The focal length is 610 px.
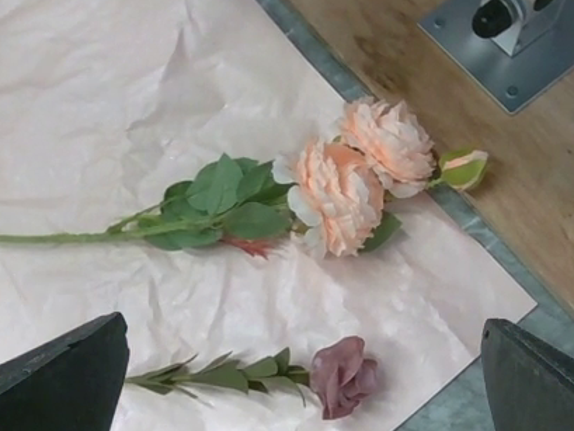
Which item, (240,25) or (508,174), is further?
(240,25)

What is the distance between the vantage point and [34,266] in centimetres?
43.7

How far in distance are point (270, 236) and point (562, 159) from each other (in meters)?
0.203

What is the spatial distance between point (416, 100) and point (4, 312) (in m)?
0.322

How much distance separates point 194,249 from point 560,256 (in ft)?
0.798

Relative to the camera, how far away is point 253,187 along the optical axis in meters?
0.393

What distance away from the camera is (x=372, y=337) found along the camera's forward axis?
0.386 meters

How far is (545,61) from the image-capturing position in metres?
0.422

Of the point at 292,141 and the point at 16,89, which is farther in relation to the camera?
the point at 16,89

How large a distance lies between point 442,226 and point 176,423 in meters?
0.215

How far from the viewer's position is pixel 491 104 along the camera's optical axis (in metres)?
0.420

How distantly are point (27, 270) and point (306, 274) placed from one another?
19.8cm

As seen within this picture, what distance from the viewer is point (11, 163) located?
1.535 ft

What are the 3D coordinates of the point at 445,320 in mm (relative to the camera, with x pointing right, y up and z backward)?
(102, -68, -383)

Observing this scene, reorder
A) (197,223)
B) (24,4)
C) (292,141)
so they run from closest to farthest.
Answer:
(197,223)
(292,141)
(24,4)

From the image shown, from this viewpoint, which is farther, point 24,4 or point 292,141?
point 24,4

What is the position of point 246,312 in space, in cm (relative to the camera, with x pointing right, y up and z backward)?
(-2.7, -6.5, -40.4)

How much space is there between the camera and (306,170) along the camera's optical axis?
36.5 centimetres

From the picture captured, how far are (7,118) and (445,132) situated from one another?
32.9 cm

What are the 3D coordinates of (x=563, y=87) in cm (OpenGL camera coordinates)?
(19.2, 8.8, -41.6)

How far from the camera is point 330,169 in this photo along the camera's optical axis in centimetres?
35.6

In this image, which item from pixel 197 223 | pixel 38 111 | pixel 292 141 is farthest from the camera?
pixel 38 111

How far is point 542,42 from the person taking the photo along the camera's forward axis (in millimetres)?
427
